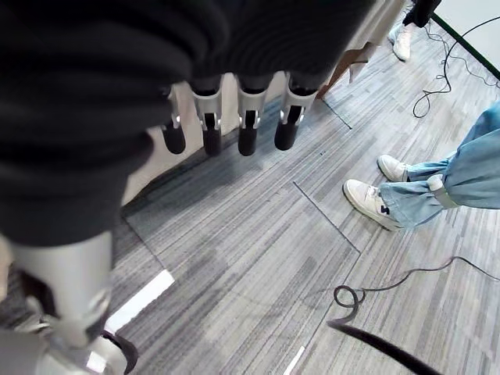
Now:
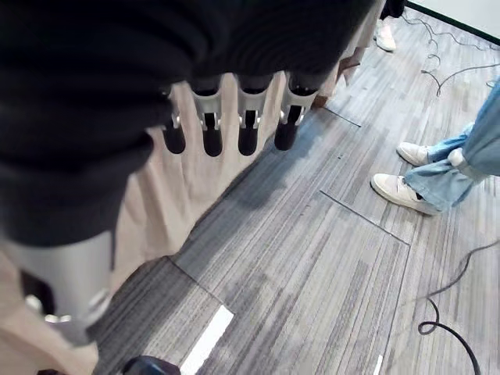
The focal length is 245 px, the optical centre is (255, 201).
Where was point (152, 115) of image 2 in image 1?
[152, 116]
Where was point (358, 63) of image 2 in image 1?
on the gripper
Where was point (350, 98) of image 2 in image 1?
on the gripper
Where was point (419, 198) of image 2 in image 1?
on the gripper
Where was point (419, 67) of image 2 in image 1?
on the gripper
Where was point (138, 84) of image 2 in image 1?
[132, 87]
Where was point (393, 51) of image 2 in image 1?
on the gripper
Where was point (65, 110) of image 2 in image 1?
[72, 133]
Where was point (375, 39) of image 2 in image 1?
on the gripper
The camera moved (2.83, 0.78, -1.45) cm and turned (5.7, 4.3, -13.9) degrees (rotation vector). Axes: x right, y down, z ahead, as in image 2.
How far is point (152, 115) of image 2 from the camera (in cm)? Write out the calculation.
Same point in image 1: (152, 116)
Lens distortion: small
Corrected for the turn = (152, 116) rotated by (-5.7, -4.3, 13.9) degrees = (155, 116)
Parallax in x = 155 - 152 = 3 px, too small to triangulate
Depth: about 101.7 cm
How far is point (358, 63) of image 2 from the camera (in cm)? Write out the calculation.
Same point in image 1: it moves with the camera, so can't triangulate
Depth: about 5.3 cm
